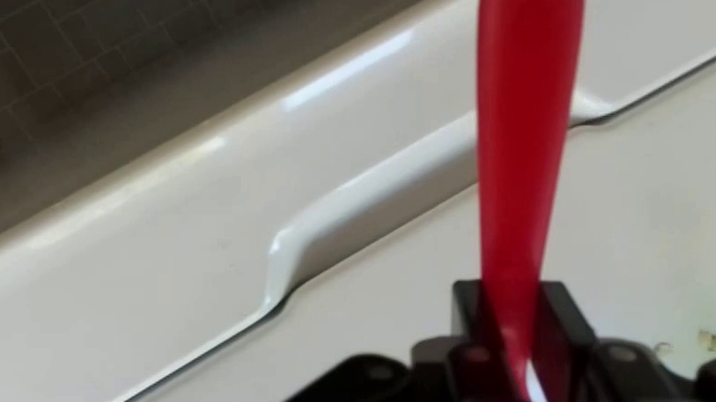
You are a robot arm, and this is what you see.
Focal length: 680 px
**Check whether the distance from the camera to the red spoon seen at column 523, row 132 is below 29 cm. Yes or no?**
yes

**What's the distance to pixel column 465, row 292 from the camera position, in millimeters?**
157 mm

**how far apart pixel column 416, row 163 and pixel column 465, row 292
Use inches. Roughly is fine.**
5 in

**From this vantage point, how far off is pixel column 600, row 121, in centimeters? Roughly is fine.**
29 cm

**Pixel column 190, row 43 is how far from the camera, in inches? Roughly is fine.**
43 in

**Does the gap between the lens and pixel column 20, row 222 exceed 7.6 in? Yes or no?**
yes

